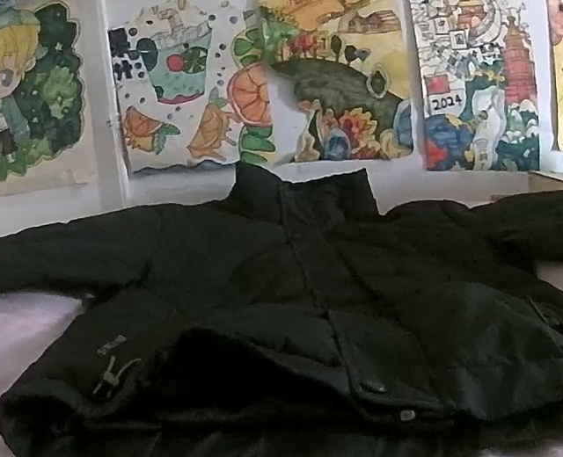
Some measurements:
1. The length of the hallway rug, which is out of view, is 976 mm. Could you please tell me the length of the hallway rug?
The hallway rug is 976 mm long.
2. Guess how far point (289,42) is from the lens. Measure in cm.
approx. 96.7 centimeters
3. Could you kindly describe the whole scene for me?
A dark padded jacket with a stand-up collar is spread out on a light-coloured surface, with its sleeves stretched out to either side. Behind it, several colourful drawings are displayed on a pale wall, including one with orange slices and one marked 2024.
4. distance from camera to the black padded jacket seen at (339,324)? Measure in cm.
approx. 35.4 centimeters
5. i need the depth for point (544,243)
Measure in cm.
approx. 67.1 centimeters
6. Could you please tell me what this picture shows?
The picture shows a black padded jacket laid out flat in front of a pale wall decorated with colourful drawings.
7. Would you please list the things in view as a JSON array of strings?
["black padded jacket", "colourful drawings", "pale wall", "light-coloured surface"]
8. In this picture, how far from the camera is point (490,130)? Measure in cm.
approx. 102.9 centimeters
